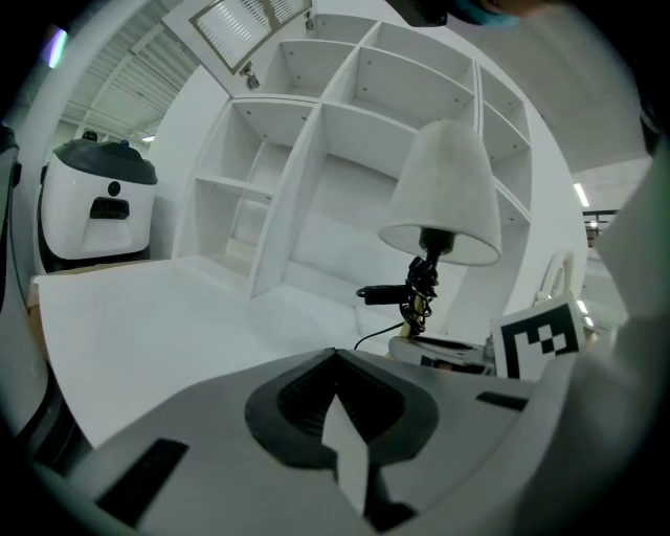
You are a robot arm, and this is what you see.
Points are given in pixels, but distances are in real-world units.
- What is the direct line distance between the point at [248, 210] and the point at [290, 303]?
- about 415 mm
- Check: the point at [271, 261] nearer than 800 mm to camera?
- yes
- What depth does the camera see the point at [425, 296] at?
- about 175 mm
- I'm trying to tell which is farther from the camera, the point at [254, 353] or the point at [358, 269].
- the point at [358, 269]
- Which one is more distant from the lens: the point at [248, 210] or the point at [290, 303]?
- the point at [248, 210]
